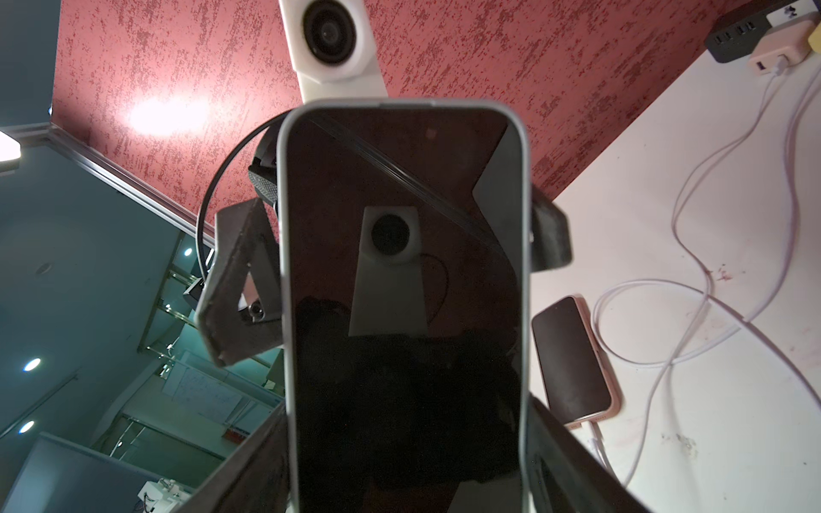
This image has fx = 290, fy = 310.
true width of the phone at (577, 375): 7.2 cm
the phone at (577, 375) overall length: 14.3 cm
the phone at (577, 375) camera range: 32.5 cm
